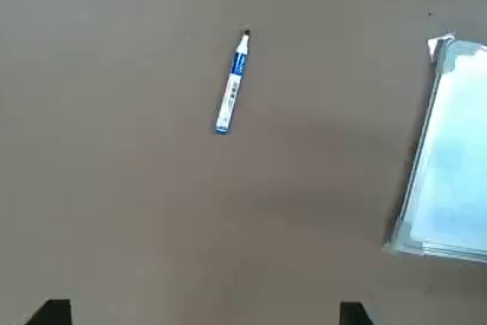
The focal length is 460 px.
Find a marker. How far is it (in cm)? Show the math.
Location: (231, 83)
Edges: (220, 132), (247, 29)
Span in the image = sqrt((247 - 220)^2 + (132 - 29)^2) = 106 px
Physical span: about 13.6 cm
Depth = focal length * physical span / span in the image = 460 * 13.6 / 106 = 59.0 cm
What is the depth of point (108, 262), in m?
0.65
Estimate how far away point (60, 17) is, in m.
0.57
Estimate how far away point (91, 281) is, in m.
0.65
